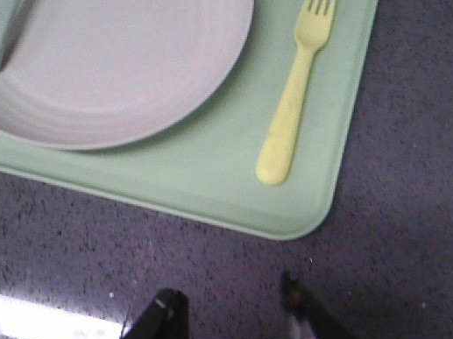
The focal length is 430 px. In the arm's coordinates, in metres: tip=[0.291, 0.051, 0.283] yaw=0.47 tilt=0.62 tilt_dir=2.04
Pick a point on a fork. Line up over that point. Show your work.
Fork: at (312, 28)
Spot straight below the gripper: (235, 317)
Offset right in the image ~ 0.063 m
Offset up in the image ~ 0.205 m
Image right, in the arm's axes = (cos(yaw), sin(yaw)) = (cos(0.47), sin(0.47)) = (0.892, 0.453)
Image up, in the arm's axes = (-sin(yaw), cos(yaw)) = (-0.453, 0.892)
Move = offset right * image right + offset up * image up = 0.063 * (0.892, 0.453) + 0.205 * (-0.453, 0.892) = (-0.037, 0.211) m
Target = tip + move = (0.291, 0.051) + (-0.037, 0.211) = (0.254, 0.262) m
Distance to move = sqrt((-0.037)**2 + 0.211**2) = 0.214 m
Lined up to begin with (within 0.02 m)? 0.214 >= 0.02, so no
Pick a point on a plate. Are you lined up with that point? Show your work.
Plate: at (100, 74)
Spot straight below the gripper: (235, 317)
Offset right in the image ~ -0.091 m
Offset up in the image ~ 0.171 m
Image right, in the arm's axes = (cos(yaw), sin(yaw)) = (cos(0.47), sin(0.47)) = (0.892, 0.453)
Image up, in the arm's axes = (-sin(yaw), cos(yaw)) = (-0.453, 0.892)
Move = offset right * image right + offset up * image up = -0.091 * (0.892, 0.453) + 0.171 * (-0.453, 0.892) = (-0.159, 0.111) m
Target = tip + move = (0.291, 0.051) + (-0.159, 0.111) = (0.132, 0.162) m
Distance to move = sqrt((-0.159)**2 + 0.111**2) = 0.194 m
Lined up (within 0.02 m)? 0.194 >= 0.02, so no
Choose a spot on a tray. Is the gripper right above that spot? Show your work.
Tray: at (189, 171)
Spot straight below the gripper: (235, 317)
Offset right in the image ~ -0.028 m
Offset up in the image ~ 0.099 m
Image right, in the arm's axes = (cos(yaw), sin(yaw)) = (cos(0.47), sin(0.47)) = (0.892, 0.453)
Image up, in the arm's axes = (-sin(yaw), cos(yaw)) = (-0.453, 0.892)
Move = offset right * image right + offset up * image up = -0.028 * (0.892, 0.453) + 0.099 * (-0.453, 0.892) = (-0.070, 0.076) m
Target = tip + move = (0.291, 0.051) + (-0.070, 0.076) = (0.221, 0.127) m
Distance to move = sqrt((-0.070)**2 + 0.076**2) = 0.103 m
Lined up (within 0.02 m)? 0.103 >= 0.02, so no
